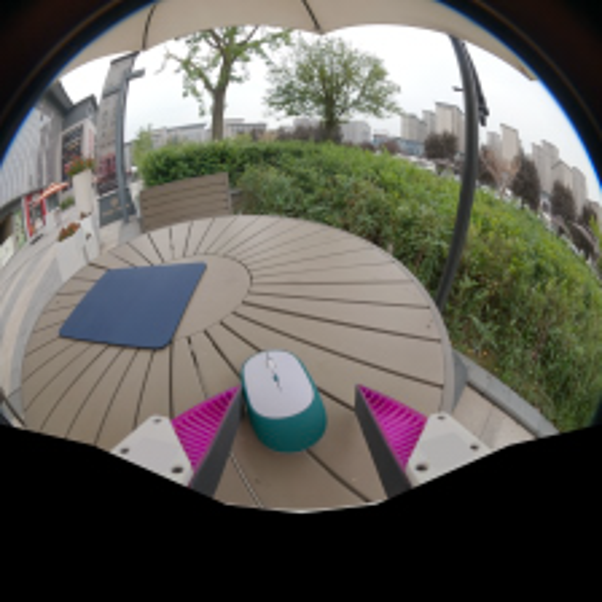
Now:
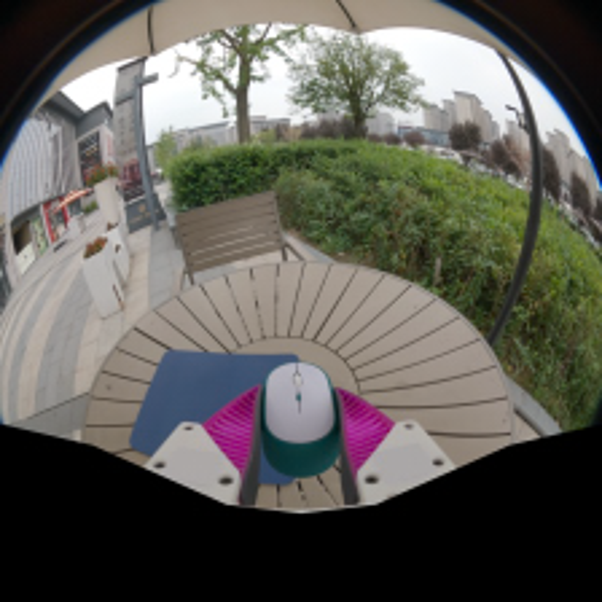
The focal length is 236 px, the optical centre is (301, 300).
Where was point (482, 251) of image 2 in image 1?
[433, 233]
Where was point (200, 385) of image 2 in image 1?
[123, 286]
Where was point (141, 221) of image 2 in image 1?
[112, 215]
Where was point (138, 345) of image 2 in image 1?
[88, 273]
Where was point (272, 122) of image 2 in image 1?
[249, 125]
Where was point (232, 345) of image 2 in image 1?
[158, 263]
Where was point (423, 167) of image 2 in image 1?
[384, 166]
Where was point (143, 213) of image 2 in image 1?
[115, 207]
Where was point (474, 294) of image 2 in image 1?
[426, 275]
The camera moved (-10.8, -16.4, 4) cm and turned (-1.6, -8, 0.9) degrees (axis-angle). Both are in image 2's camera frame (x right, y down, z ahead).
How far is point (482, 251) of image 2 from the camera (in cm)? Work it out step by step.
Same point in image 1: (433, 233)
Lens distortion: too large to triangulate
Depth ≈ 108.2 cm
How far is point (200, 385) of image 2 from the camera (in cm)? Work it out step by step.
Same point in image 1: (123, 286)
Lens distortion: too large to triangulate
Depth ≈ 33.1 cm
